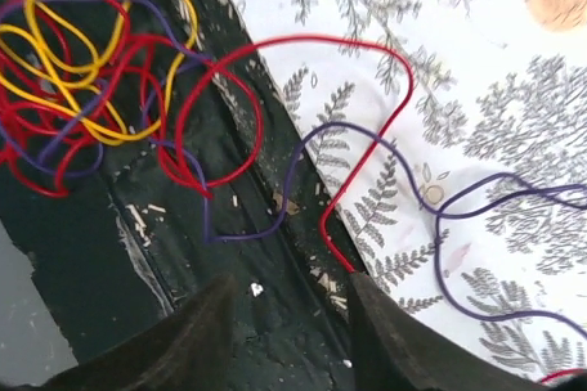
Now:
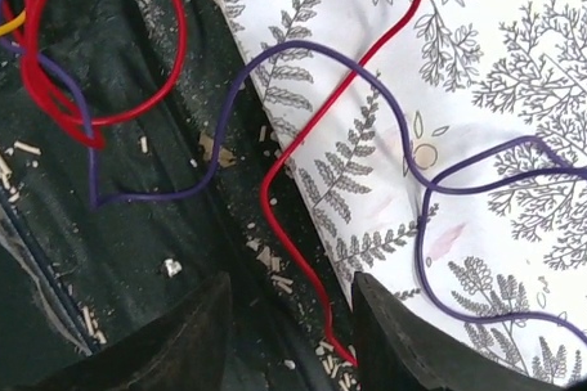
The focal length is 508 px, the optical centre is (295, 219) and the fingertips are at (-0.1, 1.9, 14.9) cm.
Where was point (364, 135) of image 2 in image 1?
[388, 182]
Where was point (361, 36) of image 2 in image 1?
[380, 115]
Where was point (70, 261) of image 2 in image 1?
[183, 288]
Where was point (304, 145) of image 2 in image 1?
[346, 193]
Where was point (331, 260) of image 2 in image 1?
[372, 276]
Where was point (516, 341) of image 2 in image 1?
[526, 335]
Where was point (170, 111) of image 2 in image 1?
[252, 177]
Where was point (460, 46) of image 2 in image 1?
[450, 116]
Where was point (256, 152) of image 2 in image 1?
[313, 202]
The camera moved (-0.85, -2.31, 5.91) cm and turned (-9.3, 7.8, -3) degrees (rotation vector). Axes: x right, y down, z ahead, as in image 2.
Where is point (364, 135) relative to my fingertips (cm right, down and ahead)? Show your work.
Same point in image 1: (388, 182)
Lens distortion: small
With the camera's turn undone = (388, 182) rotated by (9.3, -7.8, 3) degrees = (323, 102)
Disparity in x = 323 - 364 = -41 px
Pixels from centre = 323 - 295 = 28 px
Depth = (focal length * move right - pixels from centre * move ahead) / disparity = (508 * (-0.85) - 28 * 5.91) / (-41) = (-431.8 - 165.48) / (-41) = -597.28 / (-41) = 14.6 cm
Right of the camera = (x - centre x) * depth / focal length = (364 - 295) * 14.6 / 508 = 2.0 cm
Down from the camera = (y - centre y) * depth / focal length = (135 - 219) * 14.6 / 508 = -2.4 cm
From the fingertips = (right, down, depth) - fingertips = (2.0, -2.4, 14.6) - (-0.1, 1.9, 14.9) = (2.1, -4.3, -0.3) cm
Is that point where the fingertips would close? no
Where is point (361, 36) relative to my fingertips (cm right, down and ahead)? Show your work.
Same point in image 1: (380, 115)
Lens distortion: small
With the camera's turn undone = (380, 115) rotated by (9.3, -7.8, 3) degrees = (320, 30)
Disparity in x = 320 - 361 = -41 px
Pixels from centre = 320 - 295 = 25 px
Depth = (focal length * move right - pixels from centre * move ahead) / disparity = (508 * (-0.85) - 25 * 5.91) / (-41) = (-431.8 - 147.75) / (-41) = -579.55 / (-41) = 14.1 cm
Right of the camera = (x - centre x) * depth / focal length = (361 - 295) * 14.1 / 508 = 1.8 cm
Down from the camera = (y - centre y) * depth / focal length = (36 - 219) * 14.1 / 508 = -5.1 cm
From the fingertips = (right, down, depth) - fingertips = (1.8, -5.1, 14.1) - (-0.1, 1.9, 14.9) = (1.9, -7.0, -0.8) cm
Is that point where the fingertips would close? no
